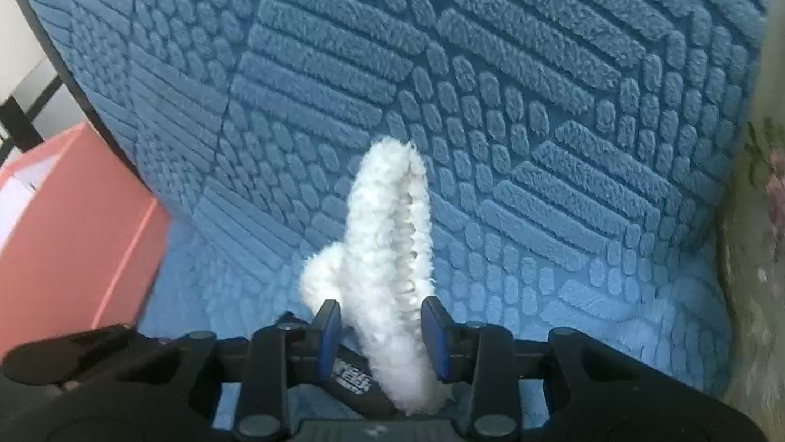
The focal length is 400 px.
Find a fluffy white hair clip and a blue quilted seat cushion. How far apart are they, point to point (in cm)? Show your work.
Fluffy white hair clip: pixel (379, 272), depth ≈ 12.6 cm
Blue quilted seat cushion: pixel (560, 40), depth ≈ 9.8 cm
Difference across the image ≈ 8.5 cm
Depth difference = 12.6 - 9.8 = 2.8 cm
Distance = sqrt(difference across the image^2 + depth difference^2) = sqrt(8.5^2 + 2.8^2) = 8.9 cm
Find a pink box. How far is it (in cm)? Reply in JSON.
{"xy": [60, 248], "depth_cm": 19.6}
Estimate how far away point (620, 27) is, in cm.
8.7
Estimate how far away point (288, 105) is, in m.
0.146
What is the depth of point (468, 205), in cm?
16.2
